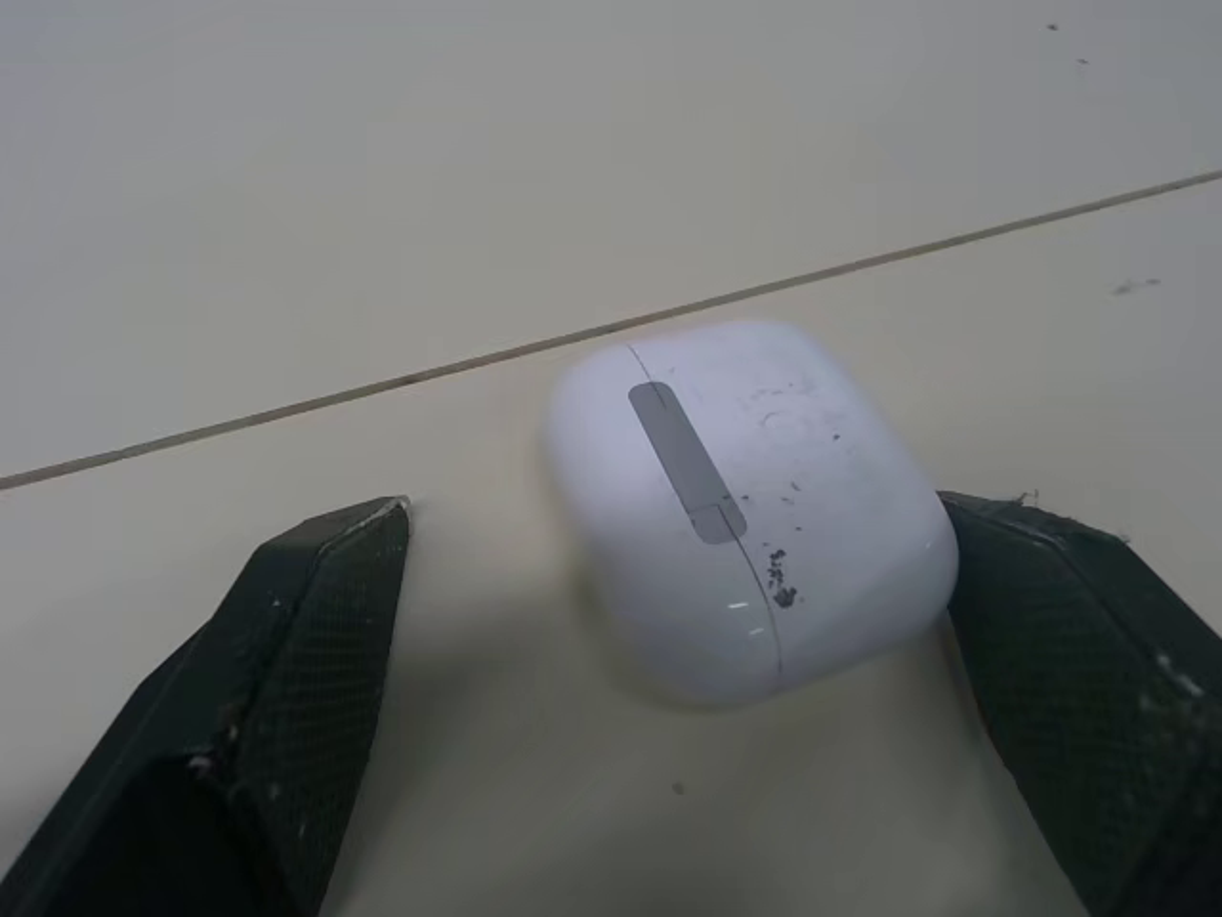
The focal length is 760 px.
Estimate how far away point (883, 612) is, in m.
0.083
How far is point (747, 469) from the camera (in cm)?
8.9
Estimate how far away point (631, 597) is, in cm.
8.4
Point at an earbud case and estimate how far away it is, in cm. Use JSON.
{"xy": [743, 505], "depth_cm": 8.5}
